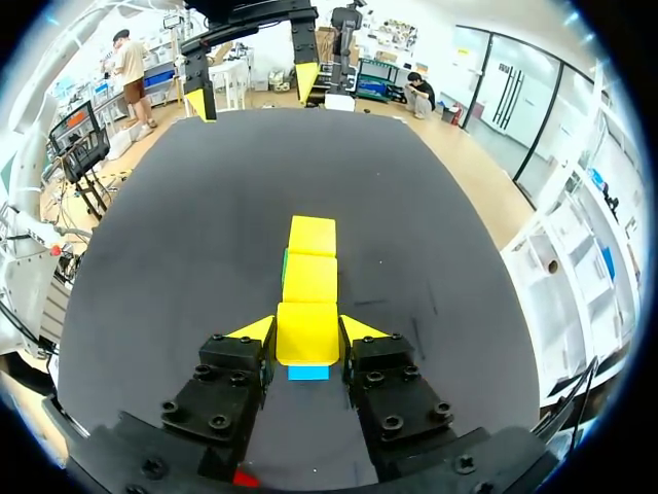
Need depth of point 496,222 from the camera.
Close to 4.9 ft.
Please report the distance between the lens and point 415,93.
Approximately 8.6 ft.
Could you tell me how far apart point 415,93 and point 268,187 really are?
They're about 12.0 ft apart.
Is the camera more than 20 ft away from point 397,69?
No
